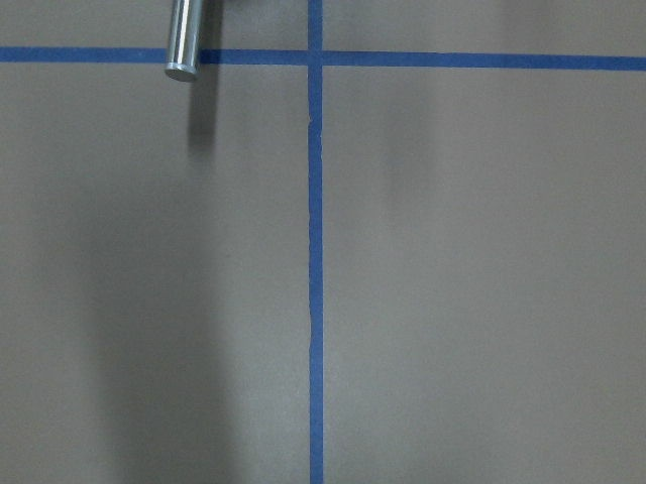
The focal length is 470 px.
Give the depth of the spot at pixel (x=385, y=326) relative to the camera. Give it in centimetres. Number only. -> 34.0
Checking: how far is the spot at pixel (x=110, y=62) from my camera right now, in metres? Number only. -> 0.315
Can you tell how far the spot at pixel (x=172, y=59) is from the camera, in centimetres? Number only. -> 26.2
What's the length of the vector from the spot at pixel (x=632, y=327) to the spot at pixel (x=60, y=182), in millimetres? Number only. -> 428
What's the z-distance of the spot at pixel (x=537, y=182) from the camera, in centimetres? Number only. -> 34.0
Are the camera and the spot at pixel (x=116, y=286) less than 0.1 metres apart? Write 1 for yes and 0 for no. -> 0
